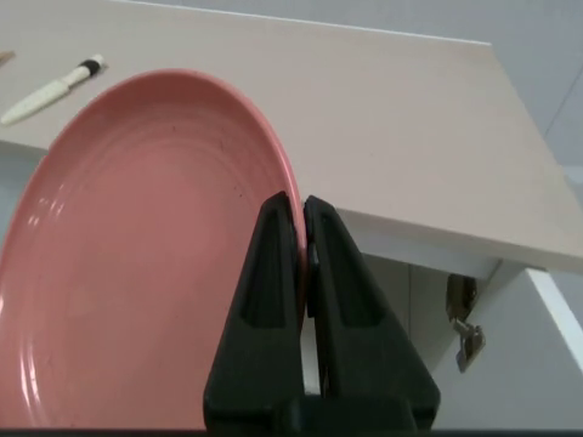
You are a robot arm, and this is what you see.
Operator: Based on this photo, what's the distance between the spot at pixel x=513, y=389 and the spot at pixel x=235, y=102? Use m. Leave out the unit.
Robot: 0.326
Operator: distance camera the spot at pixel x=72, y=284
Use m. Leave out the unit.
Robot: 0.179
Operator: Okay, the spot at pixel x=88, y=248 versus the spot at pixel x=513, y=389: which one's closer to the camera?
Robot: spot at pixel x=88, y=248
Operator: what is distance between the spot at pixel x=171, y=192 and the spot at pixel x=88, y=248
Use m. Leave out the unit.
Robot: 0.053
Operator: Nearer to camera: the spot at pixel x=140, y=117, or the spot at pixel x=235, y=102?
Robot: spot at pixel x=235, y=102
